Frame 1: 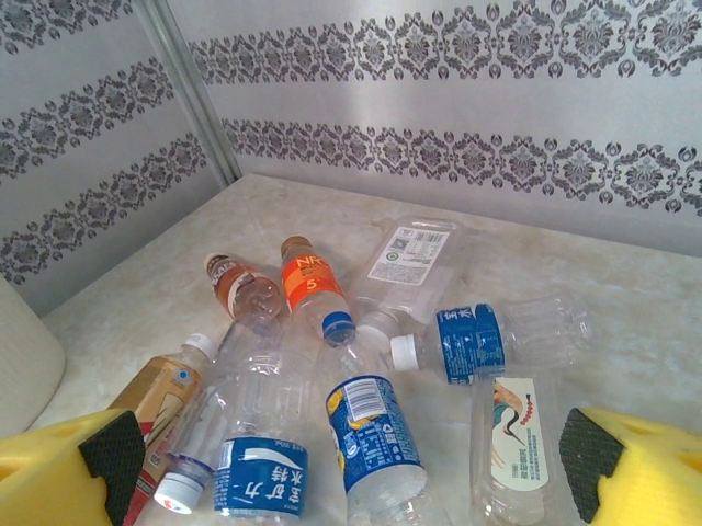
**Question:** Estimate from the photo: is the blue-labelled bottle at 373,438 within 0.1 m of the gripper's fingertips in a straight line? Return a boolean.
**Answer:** false

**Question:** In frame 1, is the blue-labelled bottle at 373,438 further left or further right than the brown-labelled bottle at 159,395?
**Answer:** right

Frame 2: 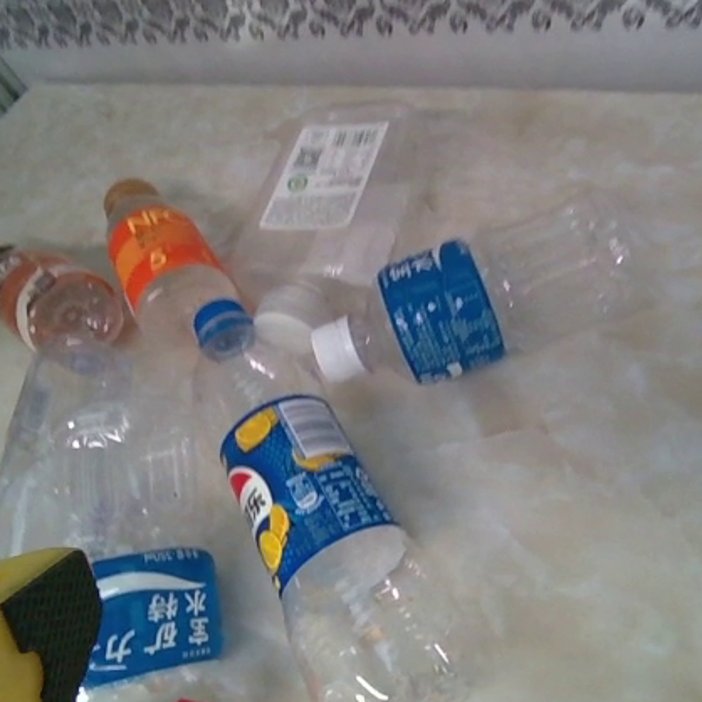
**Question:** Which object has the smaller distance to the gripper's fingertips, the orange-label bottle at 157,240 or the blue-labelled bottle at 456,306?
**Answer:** the blue-labelled bottle

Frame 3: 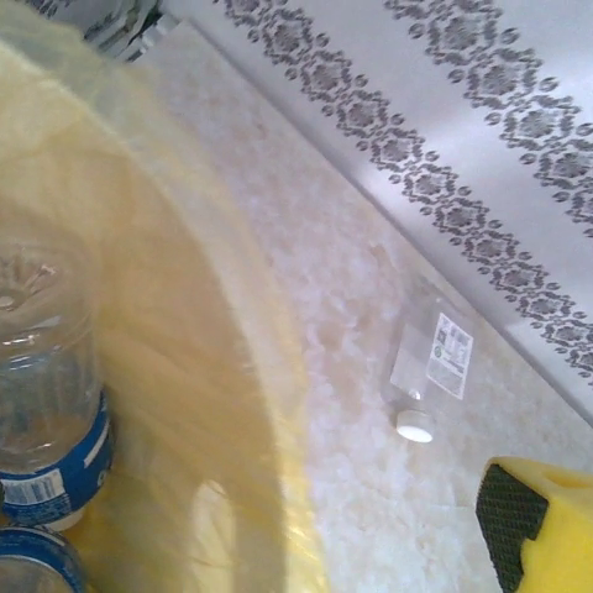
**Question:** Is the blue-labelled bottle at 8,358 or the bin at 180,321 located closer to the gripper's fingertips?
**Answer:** the bin

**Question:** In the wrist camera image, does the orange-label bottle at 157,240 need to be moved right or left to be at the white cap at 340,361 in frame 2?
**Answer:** right

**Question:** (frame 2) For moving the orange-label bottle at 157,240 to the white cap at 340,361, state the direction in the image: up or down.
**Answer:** down

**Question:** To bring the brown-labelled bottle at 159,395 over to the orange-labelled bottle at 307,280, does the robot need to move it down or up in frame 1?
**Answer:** up

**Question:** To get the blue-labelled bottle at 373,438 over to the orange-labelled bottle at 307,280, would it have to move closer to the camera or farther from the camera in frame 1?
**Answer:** farther

